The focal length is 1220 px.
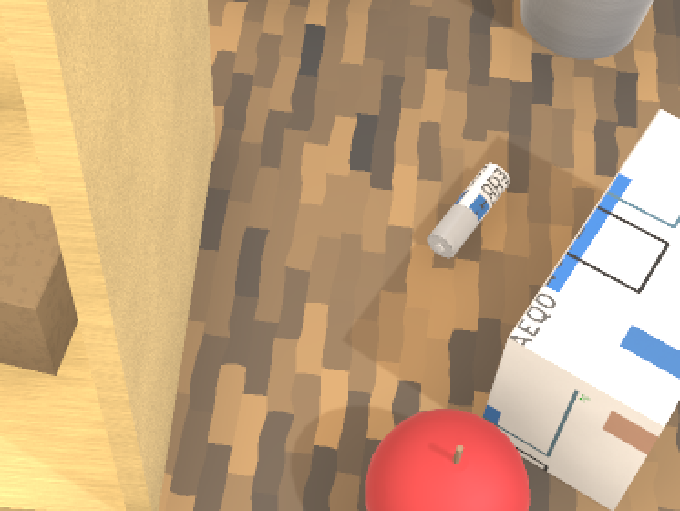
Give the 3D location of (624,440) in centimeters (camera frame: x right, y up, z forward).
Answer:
(10.3, -6.7, 44.3)

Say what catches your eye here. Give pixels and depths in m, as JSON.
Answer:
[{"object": "box", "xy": [635, 305], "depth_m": 0.447}, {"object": "battery", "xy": [469, 210], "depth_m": 0.546}]

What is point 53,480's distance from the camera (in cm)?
47.2

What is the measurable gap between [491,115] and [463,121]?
0.047ft

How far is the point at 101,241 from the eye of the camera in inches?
12.37

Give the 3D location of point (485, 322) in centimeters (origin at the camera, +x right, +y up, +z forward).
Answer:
(6.3, -2.9, 53.1)

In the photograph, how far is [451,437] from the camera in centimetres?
44.0

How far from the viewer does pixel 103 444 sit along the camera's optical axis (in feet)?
1.578

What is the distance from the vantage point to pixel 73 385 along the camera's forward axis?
0.494 m

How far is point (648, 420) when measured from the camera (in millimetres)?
425

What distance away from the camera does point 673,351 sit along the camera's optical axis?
43.7cm

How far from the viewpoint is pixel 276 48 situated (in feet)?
2.015
